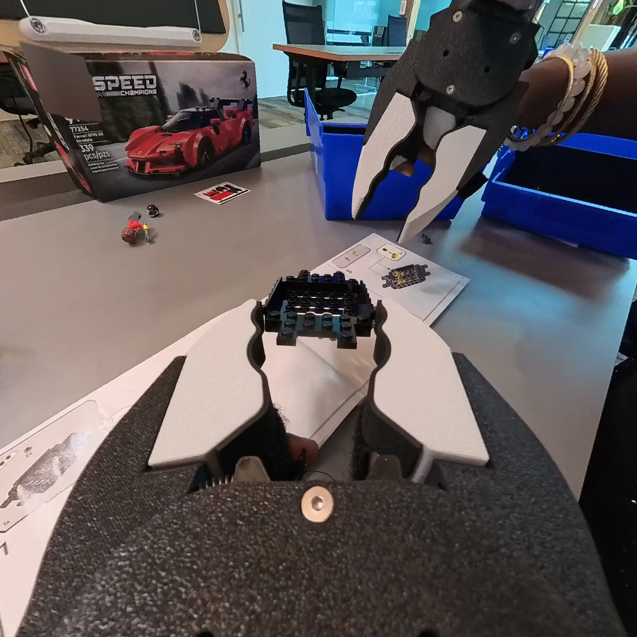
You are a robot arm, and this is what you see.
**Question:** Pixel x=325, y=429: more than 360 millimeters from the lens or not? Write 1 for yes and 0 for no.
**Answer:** 0

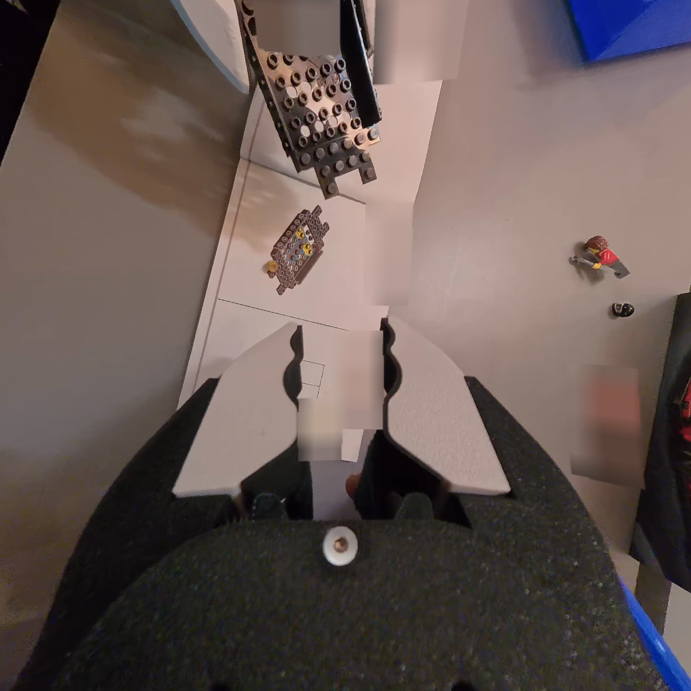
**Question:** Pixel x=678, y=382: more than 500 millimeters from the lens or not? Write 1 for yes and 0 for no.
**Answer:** 0

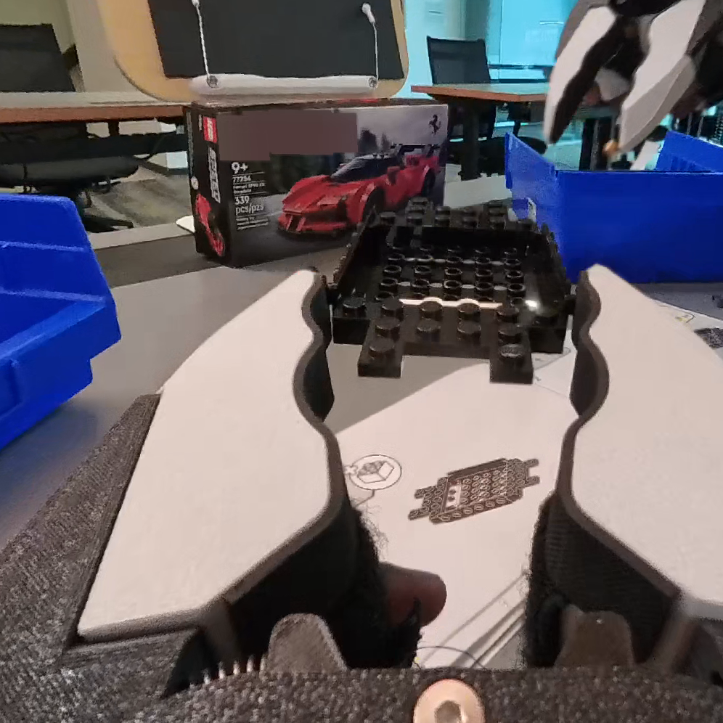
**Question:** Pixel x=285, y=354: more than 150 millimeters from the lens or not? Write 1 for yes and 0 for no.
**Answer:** 0

